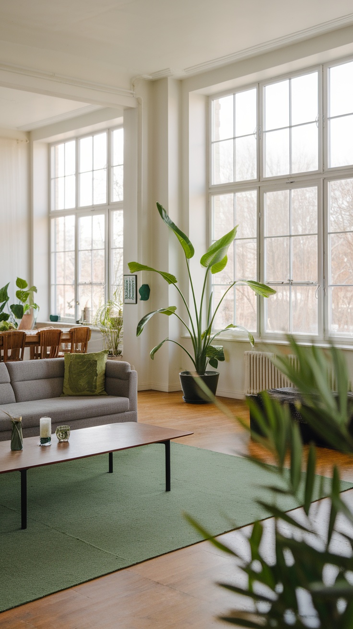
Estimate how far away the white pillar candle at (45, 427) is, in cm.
395.7
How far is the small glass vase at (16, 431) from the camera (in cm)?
377.5
